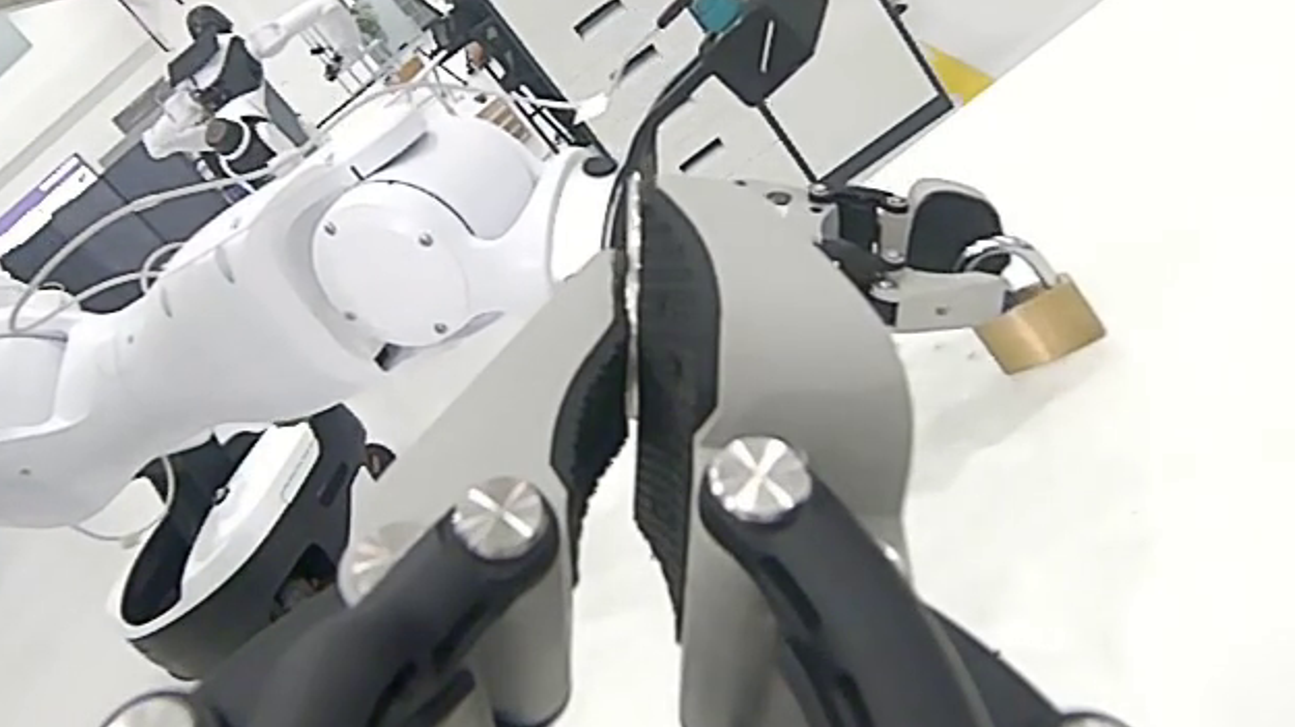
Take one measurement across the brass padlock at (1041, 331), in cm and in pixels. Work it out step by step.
Physical span ≈ 4.2 cm
Edges: (997, 361), (1086, 302)
Span in pixels = √((1086 - 997)² + (361 - 302)²) = 107 px
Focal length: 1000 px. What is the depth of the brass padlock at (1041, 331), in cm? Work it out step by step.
Depth = focal length × physical span / span in pixels = 1000 × 4.2 / 107 = 39.3 cm
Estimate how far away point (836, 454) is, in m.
0.096
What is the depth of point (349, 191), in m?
0.436
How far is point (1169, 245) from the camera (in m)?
0.417
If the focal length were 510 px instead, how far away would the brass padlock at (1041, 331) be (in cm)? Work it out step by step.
Depth = focal length × physical span / span in pixels = 510 × 4.2 / 107 = 20.0 cm
